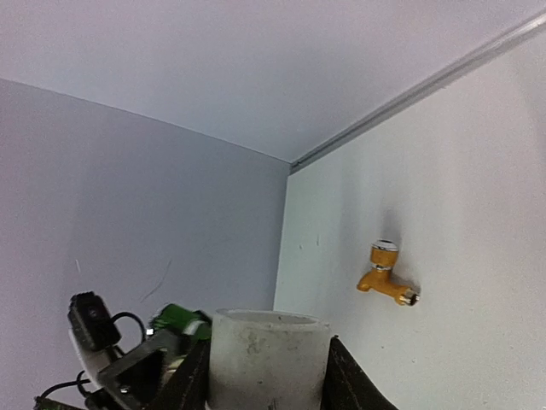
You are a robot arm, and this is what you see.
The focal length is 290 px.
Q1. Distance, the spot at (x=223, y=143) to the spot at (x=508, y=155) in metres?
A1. Roughly 0.626 meters.

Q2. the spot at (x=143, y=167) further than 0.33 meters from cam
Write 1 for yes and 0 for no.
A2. 1

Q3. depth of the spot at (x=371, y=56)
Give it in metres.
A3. Looks like 0.404 meters.

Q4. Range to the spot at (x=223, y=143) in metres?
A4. Approximately 0.735 meters.

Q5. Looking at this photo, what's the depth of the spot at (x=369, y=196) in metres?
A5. I'd say 0.475 meters.

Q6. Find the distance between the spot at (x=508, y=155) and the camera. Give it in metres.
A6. Around 0.257 meters.

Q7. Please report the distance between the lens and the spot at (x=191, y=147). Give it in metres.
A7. 0.693 meters or so.

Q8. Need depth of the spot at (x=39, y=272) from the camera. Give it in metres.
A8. 0.475 meters from the camera.

